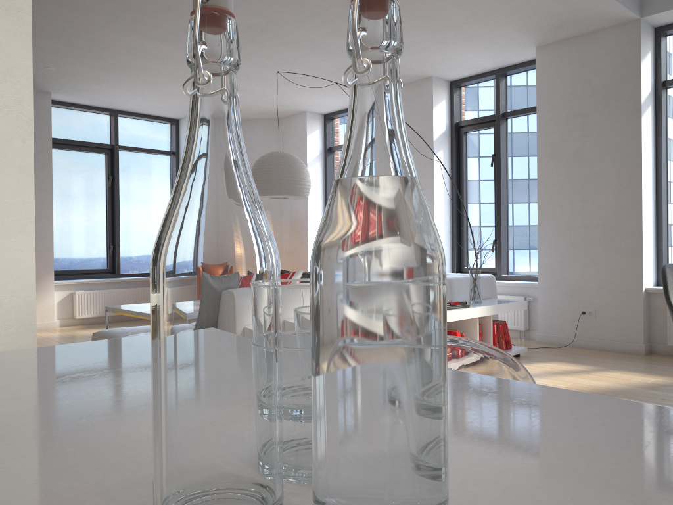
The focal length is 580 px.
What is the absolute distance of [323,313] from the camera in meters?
0.26

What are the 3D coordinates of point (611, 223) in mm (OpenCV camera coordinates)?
(2543, -264, 5389)

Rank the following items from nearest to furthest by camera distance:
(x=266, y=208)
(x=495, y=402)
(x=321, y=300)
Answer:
(x=321, y=300), (x=495, y=402), (x=266, y=208)

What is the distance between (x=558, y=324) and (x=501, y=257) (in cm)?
112

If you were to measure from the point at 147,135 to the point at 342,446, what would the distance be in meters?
9.17

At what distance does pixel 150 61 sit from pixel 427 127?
10.5 feet

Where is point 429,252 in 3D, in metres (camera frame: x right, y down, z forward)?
(0.04, 0.00, 0.26)

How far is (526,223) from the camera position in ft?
21.4

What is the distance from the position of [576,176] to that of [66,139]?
6.45 metres

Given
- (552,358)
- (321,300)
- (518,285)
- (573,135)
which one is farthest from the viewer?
(518,285)

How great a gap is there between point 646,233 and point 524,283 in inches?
50.7

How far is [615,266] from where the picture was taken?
5.37 metres

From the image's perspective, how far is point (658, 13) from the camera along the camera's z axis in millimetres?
5079

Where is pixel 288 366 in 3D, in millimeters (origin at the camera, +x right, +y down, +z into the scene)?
(-28, 66, 338)

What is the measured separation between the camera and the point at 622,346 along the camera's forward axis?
5.32m

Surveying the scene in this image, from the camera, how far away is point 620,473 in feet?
1.16

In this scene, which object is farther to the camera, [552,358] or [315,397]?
[552,358]

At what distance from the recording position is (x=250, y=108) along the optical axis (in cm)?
835

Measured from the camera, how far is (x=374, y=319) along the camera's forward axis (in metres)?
0.25

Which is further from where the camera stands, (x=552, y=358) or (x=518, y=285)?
(x=518, y=285)

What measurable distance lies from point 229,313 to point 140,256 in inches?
350

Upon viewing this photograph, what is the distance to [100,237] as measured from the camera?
8.28m

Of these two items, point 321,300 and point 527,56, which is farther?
point 527,56
